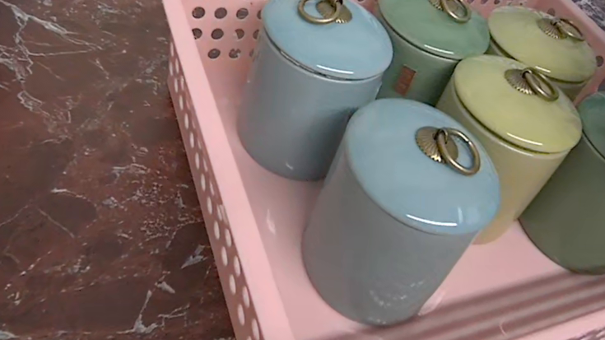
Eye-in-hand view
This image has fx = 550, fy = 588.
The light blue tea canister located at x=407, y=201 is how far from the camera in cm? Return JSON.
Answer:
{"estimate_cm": 24.4}
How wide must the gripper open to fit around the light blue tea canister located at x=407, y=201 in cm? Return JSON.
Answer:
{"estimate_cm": 7.1}
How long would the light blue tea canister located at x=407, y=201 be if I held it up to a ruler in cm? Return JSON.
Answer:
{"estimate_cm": 11.2}
